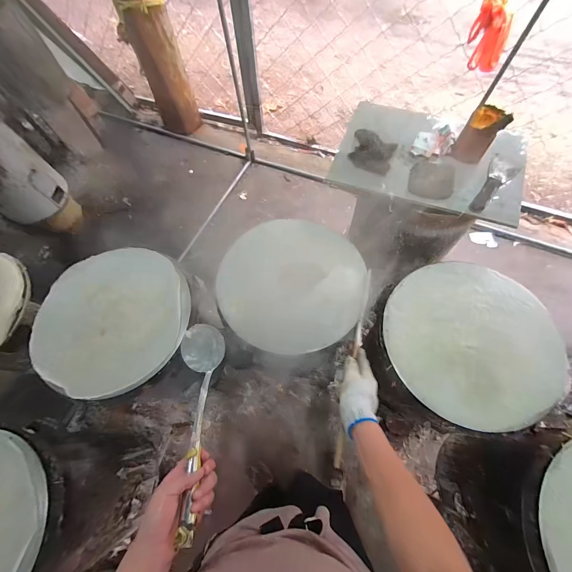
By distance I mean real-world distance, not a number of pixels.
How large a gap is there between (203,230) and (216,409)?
1143mm

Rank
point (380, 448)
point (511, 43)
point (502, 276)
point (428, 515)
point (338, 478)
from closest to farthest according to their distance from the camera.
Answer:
1. point (428, 515)
2. point (380, 448)
3. point (502, 276)
4. point (338, 478)
5. point (511, 43)

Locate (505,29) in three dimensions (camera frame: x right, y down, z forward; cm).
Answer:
(103.0, -120.1, 131.0)

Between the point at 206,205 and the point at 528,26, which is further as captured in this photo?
the point at 206,205

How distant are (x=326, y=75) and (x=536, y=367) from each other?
7.397 ft

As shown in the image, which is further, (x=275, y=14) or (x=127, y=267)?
(x=275, y=14)

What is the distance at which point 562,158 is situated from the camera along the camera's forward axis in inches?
73.38

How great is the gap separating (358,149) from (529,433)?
856mm

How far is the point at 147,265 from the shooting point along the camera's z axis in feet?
2.44

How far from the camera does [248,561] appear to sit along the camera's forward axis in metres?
0.32

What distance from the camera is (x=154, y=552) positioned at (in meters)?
0.34

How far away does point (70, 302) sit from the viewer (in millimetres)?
716

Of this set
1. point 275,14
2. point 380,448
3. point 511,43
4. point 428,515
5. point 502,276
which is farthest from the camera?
point 275,14

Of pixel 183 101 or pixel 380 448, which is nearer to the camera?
pixel 380 448

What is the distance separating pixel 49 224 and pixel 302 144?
1.85 meters

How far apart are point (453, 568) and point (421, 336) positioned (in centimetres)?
42.9

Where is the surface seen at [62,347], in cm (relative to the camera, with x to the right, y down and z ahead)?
(-53.9, 15.0, 68.0)

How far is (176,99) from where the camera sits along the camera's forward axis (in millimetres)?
2134

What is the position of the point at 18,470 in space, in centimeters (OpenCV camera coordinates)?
(-58.8, 40.7, 61.6)

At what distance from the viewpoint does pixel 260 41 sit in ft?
6.72

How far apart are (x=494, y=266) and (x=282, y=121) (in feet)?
6.40

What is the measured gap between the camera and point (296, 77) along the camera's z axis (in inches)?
86.08

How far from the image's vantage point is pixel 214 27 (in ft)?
6.92
